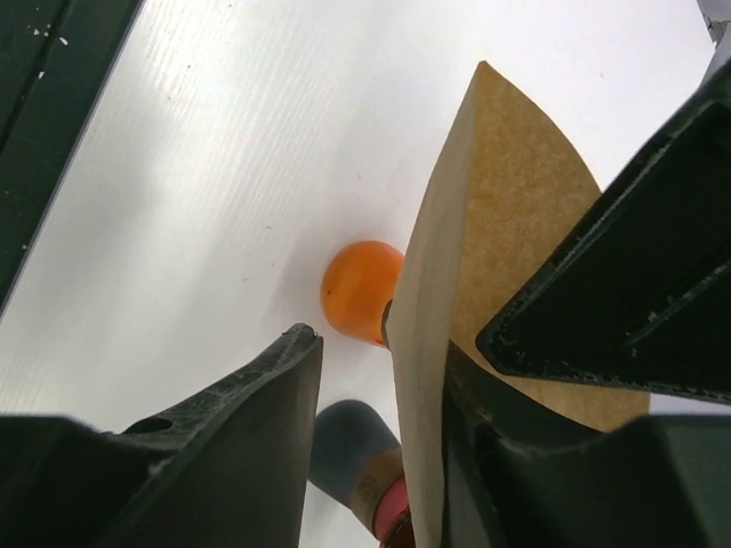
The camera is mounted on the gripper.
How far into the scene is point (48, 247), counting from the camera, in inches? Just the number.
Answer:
11.7
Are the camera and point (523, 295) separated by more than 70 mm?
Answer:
Yep.
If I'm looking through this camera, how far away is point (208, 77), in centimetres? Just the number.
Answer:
32.4
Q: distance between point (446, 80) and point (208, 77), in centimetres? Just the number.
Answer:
21.6
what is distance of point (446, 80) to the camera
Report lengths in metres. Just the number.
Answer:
0.440
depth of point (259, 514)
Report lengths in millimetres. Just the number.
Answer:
76
